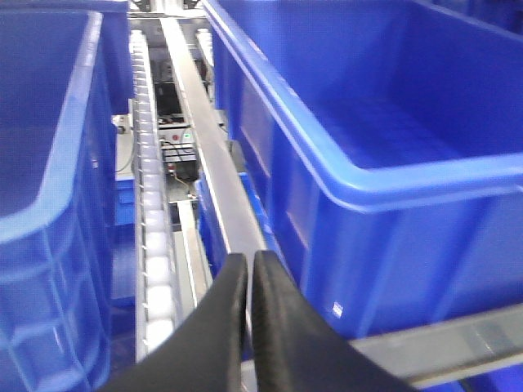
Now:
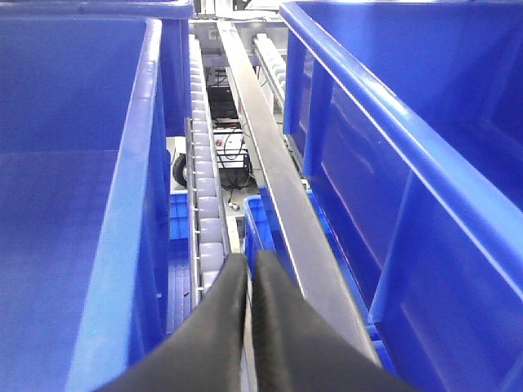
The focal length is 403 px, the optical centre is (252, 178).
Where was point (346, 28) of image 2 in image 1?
[259, 20]
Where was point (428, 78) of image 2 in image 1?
[331, 62]
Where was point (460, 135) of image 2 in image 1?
[360, 108]
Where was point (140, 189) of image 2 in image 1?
[81, 122]
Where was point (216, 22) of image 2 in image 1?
[160, 18]
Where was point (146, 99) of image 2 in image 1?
[87, 69]
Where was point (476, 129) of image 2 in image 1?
[374, 103]
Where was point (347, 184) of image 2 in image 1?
[254, 139]
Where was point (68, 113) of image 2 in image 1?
[23, 94]
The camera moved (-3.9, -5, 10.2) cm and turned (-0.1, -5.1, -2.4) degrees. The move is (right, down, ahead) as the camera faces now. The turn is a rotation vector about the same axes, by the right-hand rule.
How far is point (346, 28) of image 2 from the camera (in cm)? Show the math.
Match in image 1: (259, 20)
Lens distortion: small
Corrected for the turn = (259, 20) rotated by (0.1, 5.1, 2.4) degrees = (302, 19)
Parallax in x = 302 - 346 = -44 px
Pixels from centre = 302 - 252 = 50 px
Depth = (focal length * move right - pixels from centre * move ahead) / parallax = (403 * (-3.9) - 50 * 10.2) / (-44) = (-1571.7 - 510) / (-44) = -2081.7 / (-44) = 47.3 cm
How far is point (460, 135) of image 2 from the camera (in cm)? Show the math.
Match in image 1: (360, 108)
Lens distortion: small
Corrected for the turn = (360, 108) rotated by (0.1, 5.1, 2.4) degrees = (403, 111)
Parallax in x = 403 - 460 = -57 px
Pixels from centre = 403 - 252 = 151 px
Depth = (focal length * move right - pixels from centre * move ahead) / parallax = (403 * (-3.9) - 151 * 10.2) / (-57) = (-1571.7 - 1540.2) / (-57) = -3111.9 / (-57) = 54.6 cm
